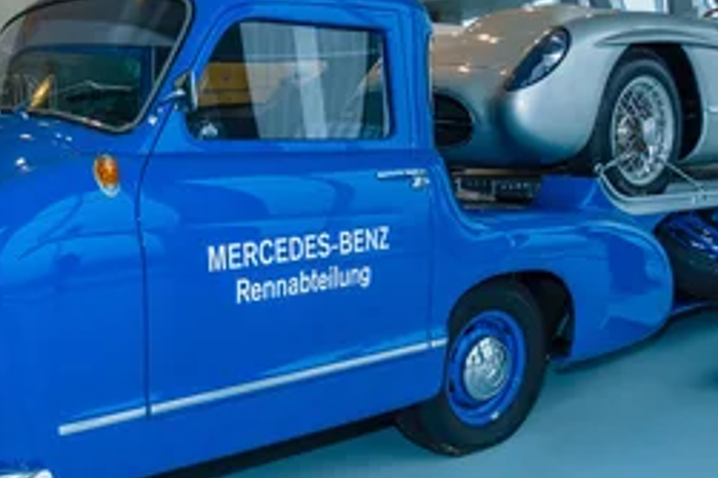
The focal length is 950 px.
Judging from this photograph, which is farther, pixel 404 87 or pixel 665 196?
pixel 665 196

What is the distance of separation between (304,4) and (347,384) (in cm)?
120

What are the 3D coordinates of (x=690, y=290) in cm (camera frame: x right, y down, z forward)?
(169, 27, 478)

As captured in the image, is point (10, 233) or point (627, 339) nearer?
point (10, 233)

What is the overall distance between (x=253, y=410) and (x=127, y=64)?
42.3 inches

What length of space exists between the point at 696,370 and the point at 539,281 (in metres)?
1.40

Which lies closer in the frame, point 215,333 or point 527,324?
point 215,333

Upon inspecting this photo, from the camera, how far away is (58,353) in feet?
7.84

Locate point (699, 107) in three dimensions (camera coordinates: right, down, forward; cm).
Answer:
(169, -64, 478)

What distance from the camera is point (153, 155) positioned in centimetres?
261

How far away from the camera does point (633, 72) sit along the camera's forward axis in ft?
14.7

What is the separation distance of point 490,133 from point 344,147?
1293mm

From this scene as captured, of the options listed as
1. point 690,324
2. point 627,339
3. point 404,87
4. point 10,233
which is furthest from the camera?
point 690,324

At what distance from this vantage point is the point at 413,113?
3.26 meters

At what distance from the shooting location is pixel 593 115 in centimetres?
420

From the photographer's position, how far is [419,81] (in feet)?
10.8

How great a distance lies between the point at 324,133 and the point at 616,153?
1.95 m

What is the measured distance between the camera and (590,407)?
4.19m

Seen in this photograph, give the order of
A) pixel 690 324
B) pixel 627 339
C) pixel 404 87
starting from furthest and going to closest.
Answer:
pixel 690 324
pixel 627 339
pixel 404 87

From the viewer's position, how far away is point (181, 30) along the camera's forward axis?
2.77 meters

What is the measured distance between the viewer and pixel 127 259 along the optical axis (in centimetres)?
251

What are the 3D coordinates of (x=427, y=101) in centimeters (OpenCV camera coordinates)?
(24, -46, 330)

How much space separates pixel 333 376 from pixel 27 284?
104 centimetres
